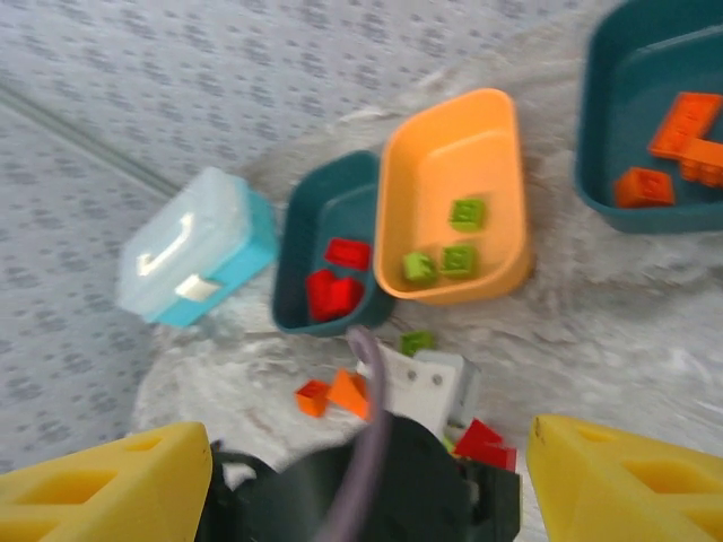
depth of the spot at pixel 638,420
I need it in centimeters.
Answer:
35.0
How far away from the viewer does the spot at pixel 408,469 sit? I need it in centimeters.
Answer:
16.5
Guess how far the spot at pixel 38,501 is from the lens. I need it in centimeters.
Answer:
6.5
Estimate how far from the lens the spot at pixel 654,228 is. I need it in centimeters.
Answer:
37.5
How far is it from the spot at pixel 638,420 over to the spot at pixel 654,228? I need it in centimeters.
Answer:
16.1
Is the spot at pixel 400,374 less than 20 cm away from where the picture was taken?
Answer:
nope
